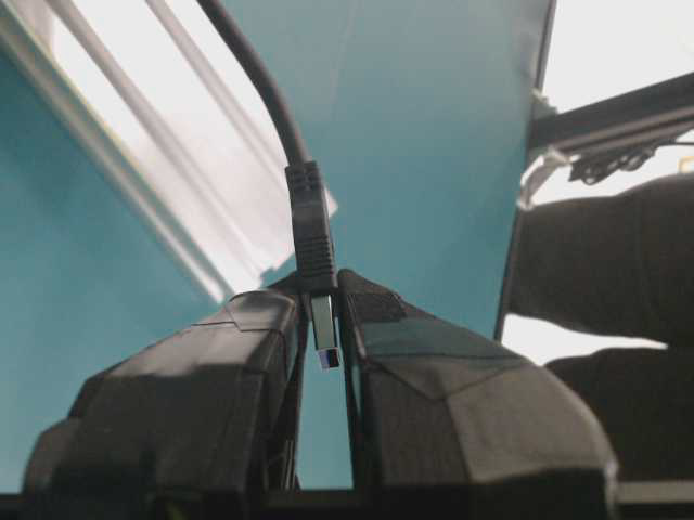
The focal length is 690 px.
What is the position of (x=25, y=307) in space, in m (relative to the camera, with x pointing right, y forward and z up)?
(-0.104, 0.233, -0.017)

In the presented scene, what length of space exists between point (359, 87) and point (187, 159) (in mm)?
114

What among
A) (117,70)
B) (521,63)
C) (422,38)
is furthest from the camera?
(521,63)

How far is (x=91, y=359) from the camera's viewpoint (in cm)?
24.5

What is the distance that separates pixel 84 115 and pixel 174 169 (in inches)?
1.34

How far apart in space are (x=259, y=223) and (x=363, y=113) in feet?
0.32

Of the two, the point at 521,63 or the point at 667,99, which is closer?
the point at 667,99

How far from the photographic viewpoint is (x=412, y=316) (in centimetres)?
10.8

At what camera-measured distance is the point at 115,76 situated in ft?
0.76

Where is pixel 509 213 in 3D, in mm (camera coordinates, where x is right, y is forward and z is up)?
(98, 384, 24)

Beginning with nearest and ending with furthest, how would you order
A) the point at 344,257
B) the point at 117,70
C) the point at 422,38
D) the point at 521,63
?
the point at 117,70, the point at 344,257, the point at 422,38, the point at 521,63

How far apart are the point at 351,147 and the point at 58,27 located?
0.14 metres

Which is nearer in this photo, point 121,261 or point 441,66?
point 121,261

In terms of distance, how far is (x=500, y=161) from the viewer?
38.4 centimetres

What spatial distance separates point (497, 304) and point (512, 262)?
0.03 meters

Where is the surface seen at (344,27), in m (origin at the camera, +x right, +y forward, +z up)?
(0.005, 0.323, 0.107)

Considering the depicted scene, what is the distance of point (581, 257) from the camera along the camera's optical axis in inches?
15.61

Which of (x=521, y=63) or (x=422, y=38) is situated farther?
(x=521, y=63)

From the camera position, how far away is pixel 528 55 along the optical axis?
0.41m

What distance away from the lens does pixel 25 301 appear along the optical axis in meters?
0.23

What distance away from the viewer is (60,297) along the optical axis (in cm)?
24.0

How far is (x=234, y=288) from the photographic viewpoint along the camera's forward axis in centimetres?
25.2

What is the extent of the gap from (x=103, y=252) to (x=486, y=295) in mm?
205
